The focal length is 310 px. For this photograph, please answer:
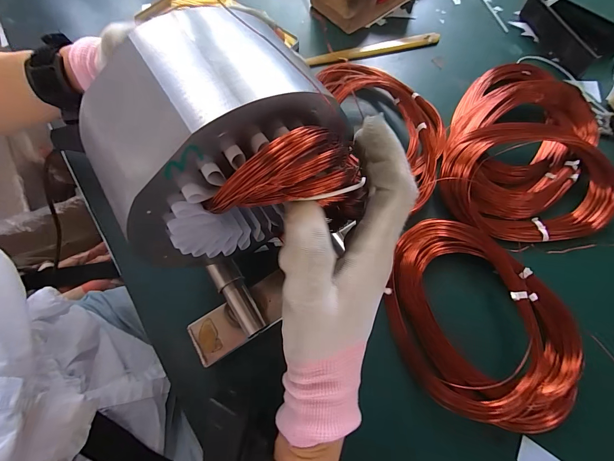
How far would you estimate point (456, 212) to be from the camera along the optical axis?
1.042 feet

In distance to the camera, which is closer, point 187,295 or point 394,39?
point 187,295

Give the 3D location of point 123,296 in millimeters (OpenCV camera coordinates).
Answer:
(-280, 101, 469)

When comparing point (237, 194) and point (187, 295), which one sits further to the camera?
point (187, 295)

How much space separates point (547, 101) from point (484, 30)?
155 mm

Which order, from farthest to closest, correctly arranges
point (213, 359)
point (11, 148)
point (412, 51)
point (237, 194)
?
point (11, 148)
point (412, 51)
point (213, 359)
point (237, 194)

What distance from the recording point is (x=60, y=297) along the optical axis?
40.7 cm

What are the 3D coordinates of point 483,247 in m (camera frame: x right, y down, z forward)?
(0.161, 0.015, 0.280)

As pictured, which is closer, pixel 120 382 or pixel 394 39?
pixel 120 382

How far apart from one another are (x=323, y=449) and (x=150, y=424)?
11.45 inches

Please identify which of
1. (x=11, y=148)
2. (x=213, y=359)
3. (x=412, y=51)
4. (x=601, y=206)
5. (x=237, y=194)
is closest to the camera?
(x=237, y=194)

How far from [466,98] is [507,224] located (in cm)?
16.3

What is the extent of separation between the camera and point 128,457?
32.4 cm

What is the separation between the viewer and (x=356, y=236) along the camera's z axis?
16.5 cm

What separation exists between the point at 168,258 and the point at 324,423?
0.227m

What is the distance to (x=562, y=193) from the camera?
315 mm

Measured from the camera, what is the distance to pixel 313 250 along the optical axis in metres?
0.140

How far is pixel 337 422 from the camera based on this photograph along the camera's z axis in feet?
0.532

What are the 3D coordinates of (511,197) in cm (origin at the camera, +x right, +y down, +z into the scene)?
(20.4, -3.3, 30.8)

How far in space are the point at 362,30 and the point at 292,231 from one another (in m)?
0.395

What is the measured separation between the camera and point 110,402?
326mm

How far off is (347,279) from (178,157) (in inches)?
3.88

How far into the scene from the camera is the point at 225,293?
249mm
